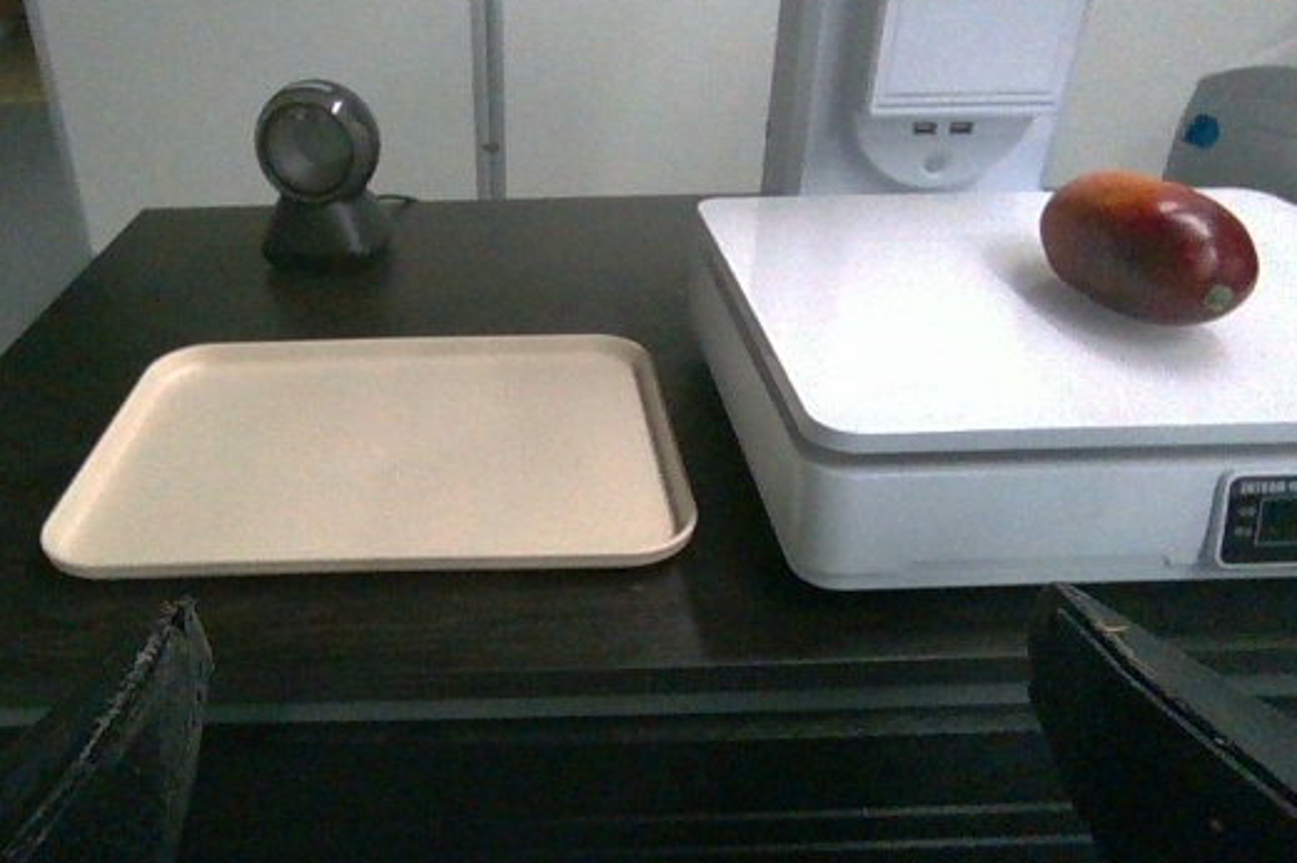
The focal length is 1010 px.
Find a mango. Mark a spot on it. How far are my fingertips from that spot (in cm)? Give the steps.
Where the fingertips would meet: at (610, 650), depth ≈ 10.0 cm
Mango: at (1151, 248), depth ≈ 41.9 cm
Ahead = object depth − fingertip depth = 41.9 − 10.0 = 31.9 cm
Right of the fingertips ≈ 25.5 cm
Down from the fingertips ≈ -9.6 cm
Straight-line distance = √(ahead² + right² + down²) = √(31.9² + 25.5² + (-9.6)²) = 42.0 cm
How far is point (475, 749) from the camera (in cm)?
40.7
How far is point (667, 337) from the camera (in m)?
0.64
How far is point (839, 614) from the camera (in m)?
0.41
